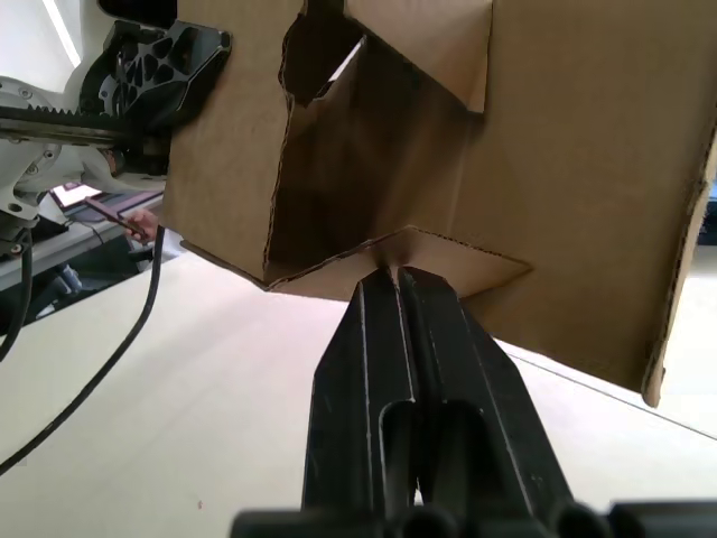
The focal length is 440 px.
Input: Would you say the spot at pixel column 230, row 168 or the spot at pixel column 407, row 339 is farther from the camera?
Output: the spot at pixel column 230, row 168
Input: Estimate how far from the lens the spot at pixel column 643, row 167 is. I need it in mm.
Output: 89 mm
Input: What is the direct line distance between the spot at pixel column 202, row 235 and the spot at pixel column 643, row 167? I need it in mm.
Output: 113 mm
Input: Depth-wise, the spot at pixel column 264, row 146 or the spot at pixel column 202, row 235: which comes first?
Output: the spot at pixel column 264, row 146
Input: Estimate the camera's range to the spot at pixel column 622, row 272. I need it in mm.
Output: 91 mm
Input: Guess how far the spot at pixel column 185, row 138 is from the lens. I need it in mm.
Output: 138 mm
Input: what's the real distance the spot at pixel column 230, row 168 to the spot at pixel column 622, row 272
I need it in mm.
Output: 97 mm
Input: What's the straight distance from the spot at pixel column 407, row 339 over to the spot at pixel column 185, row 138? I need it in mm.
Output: 106 mm
